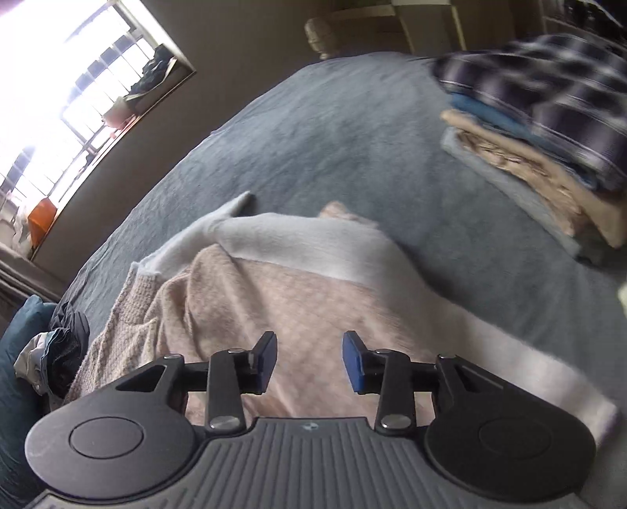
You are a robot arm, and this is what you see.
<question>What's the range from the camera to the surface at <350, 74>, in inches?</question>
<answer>22.8 in</answer>
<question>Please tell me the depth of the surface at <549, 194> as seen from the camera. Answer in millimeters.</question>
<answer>187 mm</answer>
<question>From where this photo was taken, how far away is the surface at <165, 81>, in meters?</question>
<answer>1.107 m</answer>
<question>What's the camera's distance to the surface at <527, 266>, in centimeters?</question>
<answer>22.0 cm</answer>
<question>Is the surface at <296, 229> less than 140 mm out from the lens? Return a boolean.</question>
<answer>False</answer>
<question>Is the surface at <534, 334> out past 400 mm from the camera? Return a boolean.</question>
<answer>False</answer>
